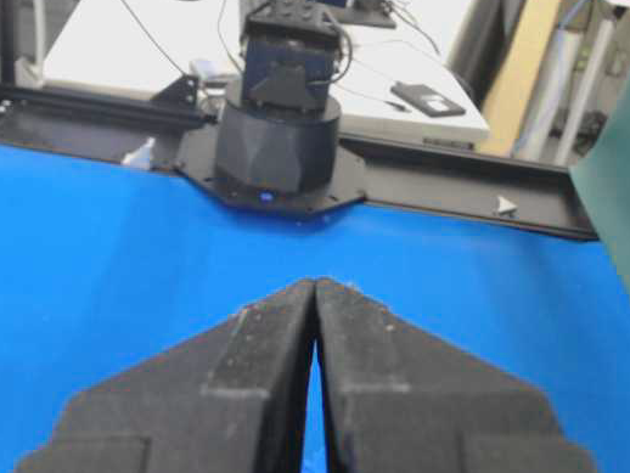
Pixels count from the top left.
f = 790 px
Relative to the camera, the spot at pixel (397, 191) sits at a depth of 0.86 metres.
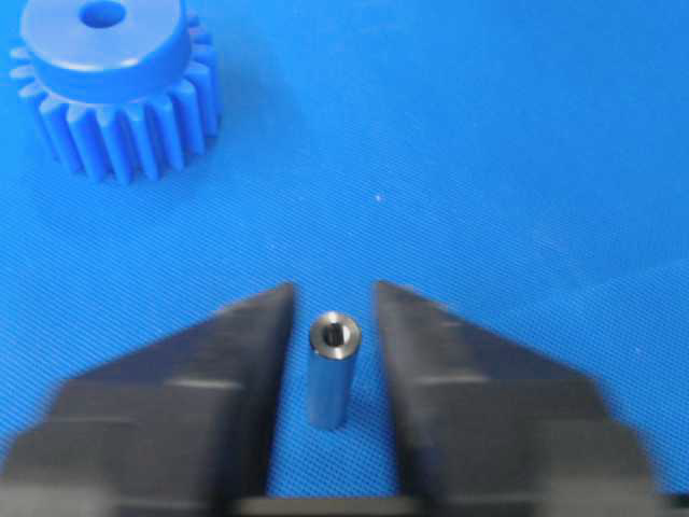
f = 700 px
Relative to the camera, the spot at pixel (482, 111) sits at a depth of 0.26 metres.
